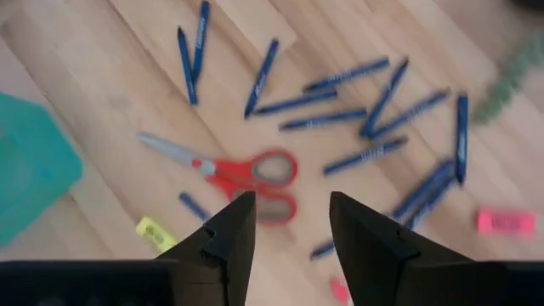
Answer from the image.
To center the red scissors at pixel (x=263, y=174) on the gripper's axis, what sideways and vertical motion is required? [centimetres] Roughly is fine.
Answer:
Left: 2 cm; down: 6 cm.
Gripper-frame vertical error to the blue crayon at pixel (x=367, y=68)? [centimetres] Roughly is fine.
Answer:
Up: 4 cm.
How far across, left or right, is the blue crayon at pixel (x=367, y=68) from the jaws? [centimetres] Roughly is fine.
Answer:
Right: 9 cm.
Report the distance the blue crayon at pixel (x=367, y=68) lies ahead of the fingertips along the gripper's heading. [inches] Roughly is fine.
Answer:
7 in.
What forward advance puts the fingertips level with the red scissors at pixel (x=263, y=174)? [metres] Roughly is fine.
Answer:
0.17 m.
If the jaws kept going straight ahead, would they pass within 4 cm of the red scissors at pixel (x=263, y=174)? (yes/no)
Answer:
No.
